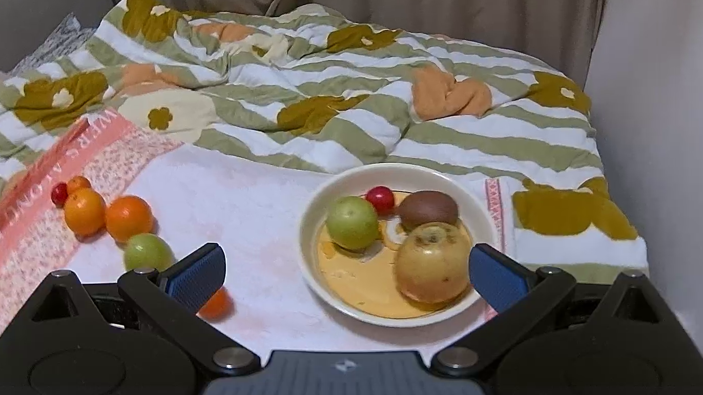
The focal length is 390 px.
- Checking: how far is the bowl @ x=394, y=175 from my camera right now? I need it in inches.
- The bowl @ x=394, y=175 sits about 17.0in away.
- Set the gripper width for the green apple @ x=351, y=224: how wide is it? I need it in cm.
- 4.9cm wide.
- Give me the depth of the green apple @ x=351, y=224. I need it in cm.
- Close to 35.4cm.
